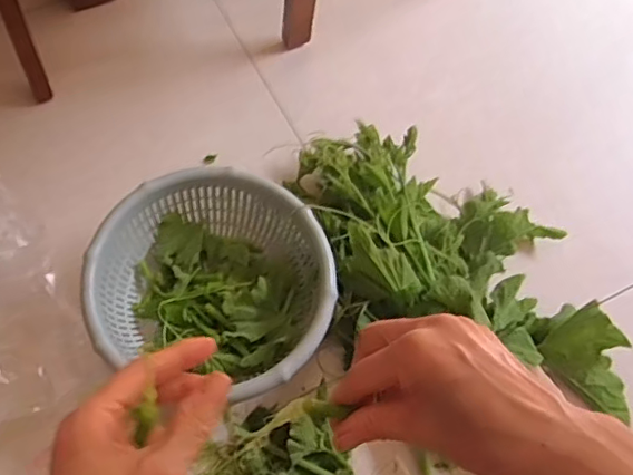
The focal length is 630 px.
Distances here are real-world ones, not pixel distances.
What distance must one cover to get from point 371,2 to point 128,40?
61.6 cm

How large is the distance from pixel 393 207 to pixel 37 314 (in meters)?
0.453

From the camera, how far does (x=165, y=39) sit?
0.989 m

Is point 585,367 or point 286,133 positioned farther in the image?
point 286,133

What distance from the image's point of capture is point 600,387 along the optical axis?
80.6cm

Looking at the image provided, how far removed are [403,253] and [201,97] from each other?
404 millimetres

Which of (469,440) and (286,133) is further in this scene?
(286,133)

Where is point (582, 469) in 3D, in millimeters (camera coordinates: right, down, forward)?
(115, 101, 289)

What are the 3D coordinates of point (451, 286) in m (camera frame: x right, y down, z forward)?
(0.150, 0.053, 0.728)

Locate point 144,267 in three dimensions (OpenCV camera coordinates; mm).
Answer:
(-221, 36, 788)

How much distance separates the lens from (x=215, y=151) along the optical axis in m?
0.927

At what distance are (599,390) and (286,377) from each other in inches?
15.76

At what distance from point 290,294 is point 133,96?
0.421m

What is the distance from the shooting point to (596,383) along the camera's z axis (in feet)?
2.641

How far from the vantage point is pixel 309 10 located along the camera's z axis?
0.952m

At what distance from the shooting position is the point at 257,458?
2.344 feet

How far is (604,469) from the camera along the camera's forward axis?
0.946 feet

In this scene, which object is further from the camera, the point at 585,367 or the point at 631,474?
the point at 585,367

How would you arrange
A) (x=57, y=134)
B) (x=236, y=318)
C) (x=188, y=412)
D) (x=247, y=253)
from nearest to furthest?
(x=188, y=412), (x=236, y=318), (x=247, y=253), (x=57, y=134)

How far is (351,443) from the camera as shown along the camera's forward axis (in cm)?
34.7

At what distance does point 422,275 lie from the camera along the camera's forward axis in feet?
2.638

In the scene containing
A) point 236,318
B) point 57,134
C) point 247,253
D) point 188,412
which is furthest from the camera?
point 57,134

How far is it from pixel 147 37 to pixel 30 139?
0.817 feet
